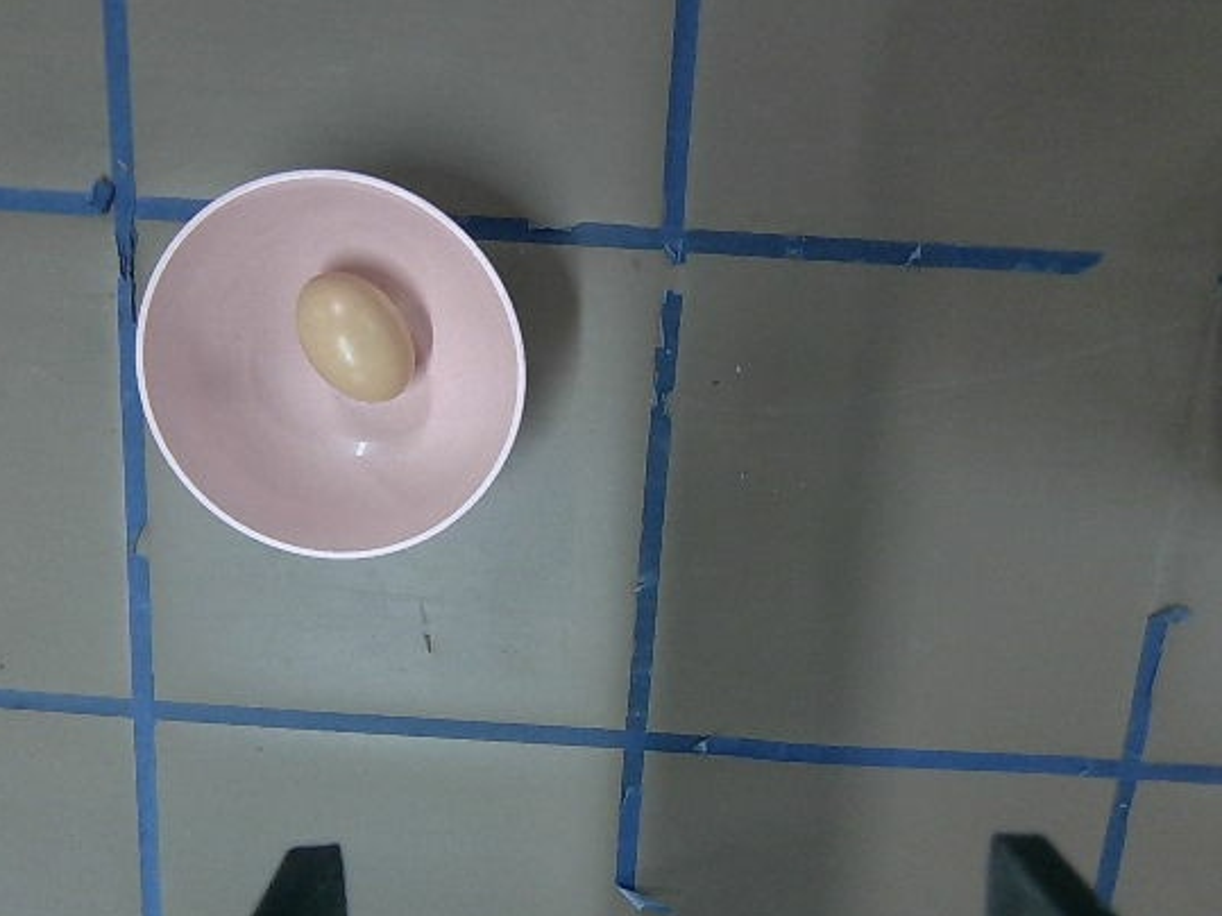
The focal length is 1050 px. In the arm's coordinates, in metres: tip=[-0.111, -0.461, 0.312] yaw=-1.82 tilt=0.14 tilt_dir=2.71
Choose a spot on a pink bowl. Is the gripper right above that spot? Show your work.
Pink bowl: at (316, 472)
Spot straight below the gripper: (624, 447)
Offset right in the image ≈ -0.131 m
Offset up in the image ≈ -0.005 m
Image right, in the arm's axes = (cos(yaw), sin(yaw)) = (cos(-1.82), sin(-1.82)) = (-0.247, -0.969)
Image up, in the arm's axes = (-sin(yaw), cos(yaw)) = (0.969, -0.247)
Move = offset right × image right + offset up × image up = -0.131 × (-0.247, -0.969) + (-0.005) × (0.969, -0.247) = (0.028, 0.128) m
Target = tip + move = (-0.111, -0.461) + (0.028, 0.128) = (-0.083, -0.333) m
Distance to move = √(0.028² + 0.128²) = 0.131 m
Lined up (within 0.02 m)? 0.131 ≥ 0.02, so no
